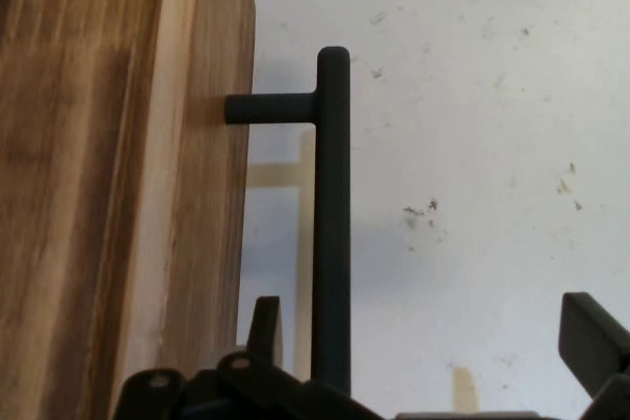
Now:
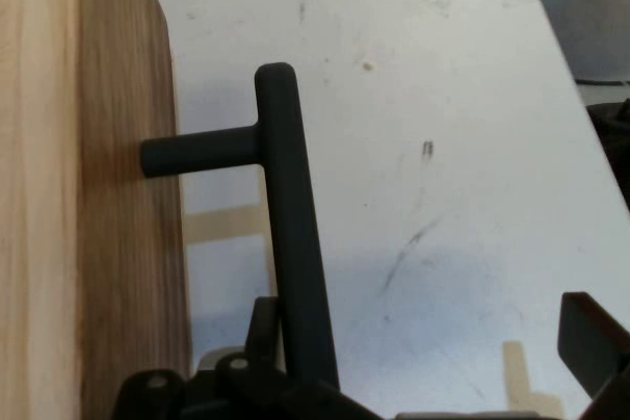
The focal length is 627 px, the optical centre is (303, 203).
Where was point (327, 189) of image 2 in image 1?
out of view
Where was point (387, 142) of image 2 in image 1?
out of view
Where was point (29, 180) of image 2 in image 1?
out of view
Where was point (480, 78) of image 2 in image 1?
out of view
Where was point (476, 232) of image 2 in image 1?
out of view
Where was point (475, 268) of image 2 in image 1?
out of view
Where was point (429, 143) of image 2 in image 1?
out of view
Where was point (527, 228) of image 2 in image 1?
out of view
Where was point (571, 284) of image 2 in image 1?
out of view
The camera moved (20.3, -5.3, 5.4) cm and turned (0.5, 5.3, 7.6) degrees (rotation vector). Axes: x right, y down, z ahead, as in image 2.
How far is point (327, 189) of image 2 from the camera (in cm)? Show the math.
Same point in image 1: out of view, so can't triangulate
Depth ~ 27.4 cm
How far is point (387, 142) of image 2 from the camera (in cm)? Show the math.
Same point in image 1: out of view, so can't triangulate
Depth ~ 28.0 cm
